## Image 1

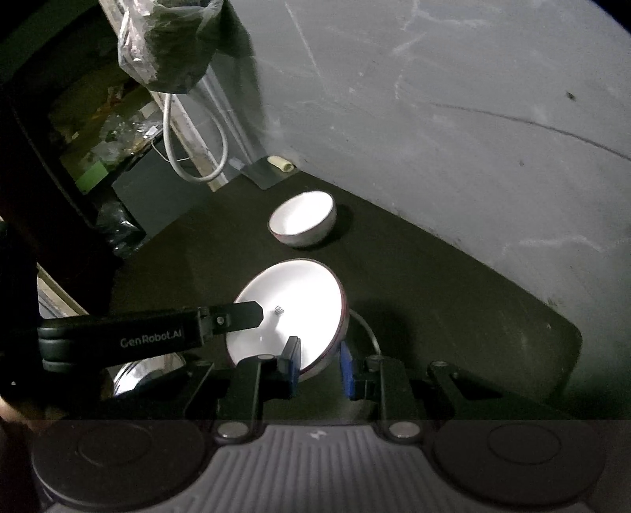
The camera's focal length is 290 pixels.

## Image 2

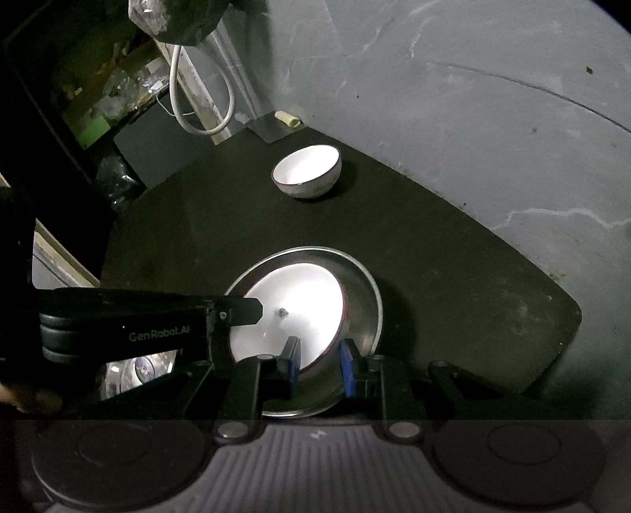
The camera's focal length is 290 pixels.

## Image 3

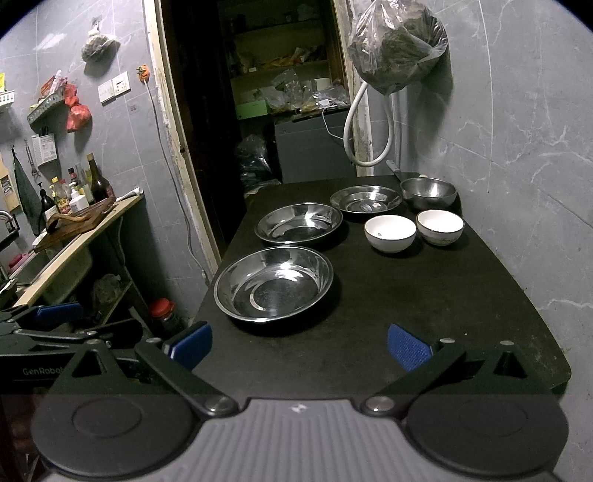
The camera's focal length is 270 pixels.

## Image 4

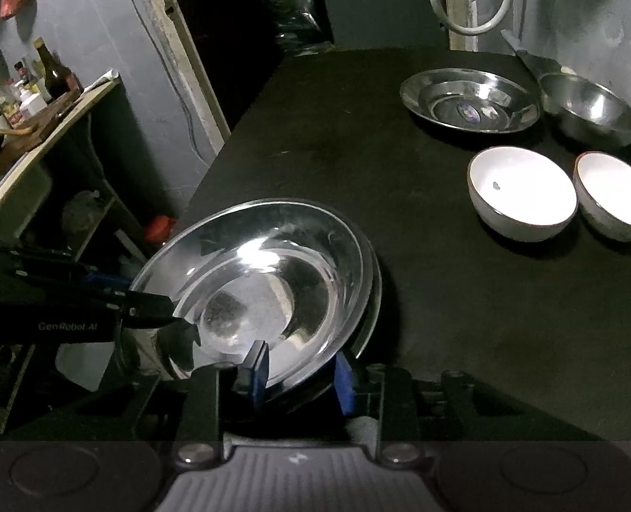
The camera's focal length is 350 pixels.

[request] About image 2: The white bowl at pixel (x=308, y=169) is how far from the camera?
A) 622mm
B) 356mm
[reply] B)
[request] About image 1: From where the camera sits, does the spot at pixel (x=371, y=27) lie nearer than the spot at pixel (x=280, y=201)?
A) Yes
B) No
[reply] A)
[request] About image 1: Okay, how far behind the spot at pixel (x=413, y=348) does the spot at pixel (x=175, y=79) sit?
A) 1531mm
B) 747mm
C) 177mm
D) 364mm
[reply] C)
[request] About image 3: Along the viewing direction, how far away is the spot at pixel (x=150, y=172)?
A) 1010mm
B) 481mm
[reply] A)
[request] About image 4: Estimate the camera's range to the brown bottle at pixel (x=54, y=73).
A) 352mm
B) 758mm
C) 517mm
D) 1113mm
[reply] B)
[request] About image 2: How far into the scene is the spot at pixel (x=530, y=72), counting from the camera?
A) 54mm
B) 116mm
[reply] B)
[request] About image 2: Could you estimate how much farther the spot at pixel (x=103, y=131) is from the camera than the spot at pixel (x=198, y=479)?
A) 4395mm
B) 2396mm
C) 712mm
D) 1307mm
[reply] D)
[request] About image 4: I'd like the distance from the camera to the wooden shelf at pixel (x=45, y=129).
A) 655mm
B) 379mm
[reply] A)
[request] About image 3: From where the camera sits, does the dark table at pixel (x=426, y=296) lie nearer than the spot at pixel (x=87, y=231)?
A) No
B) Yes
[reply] B)
